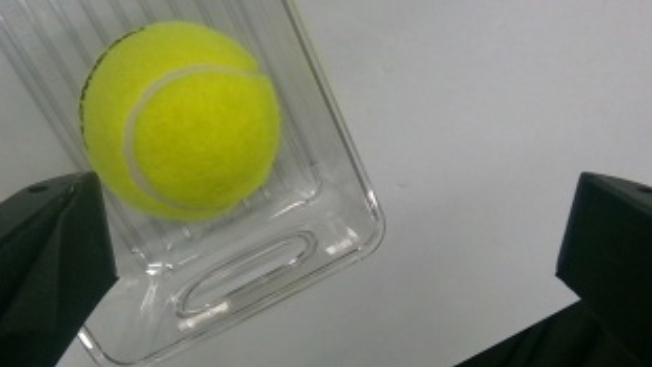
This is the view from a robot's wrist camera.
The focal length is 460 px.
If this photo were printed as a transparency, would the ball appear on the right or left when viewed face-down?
right
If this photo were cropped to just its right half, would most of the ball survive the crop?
no
